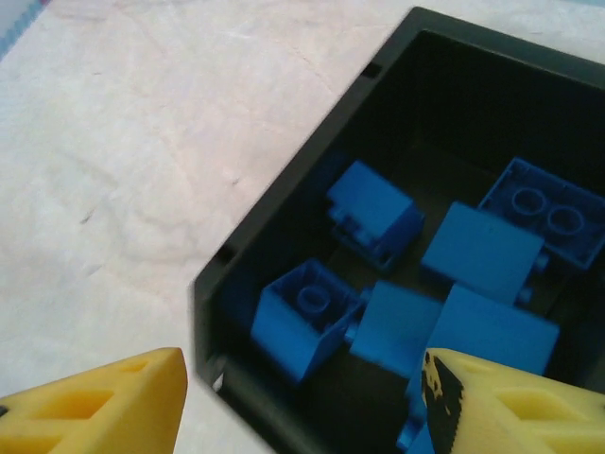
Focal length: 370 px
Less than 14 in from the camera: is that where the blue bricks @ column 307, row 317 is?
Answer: yes
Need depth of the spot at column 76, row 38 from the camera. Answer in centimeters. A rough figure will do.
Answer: The camera is 34 cm from the spot at column 76, row 38.
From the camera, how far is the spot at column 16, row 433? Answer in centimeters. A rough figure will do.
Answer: Maybe 6 cm.
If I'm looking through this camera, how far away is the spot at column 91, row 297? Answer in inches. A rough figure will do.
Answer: It's about 9 in away.
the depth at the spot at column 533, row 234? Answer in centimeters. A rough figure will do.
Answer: It's about 15 cm away.
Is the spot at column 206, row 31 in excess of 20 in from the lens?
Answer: no
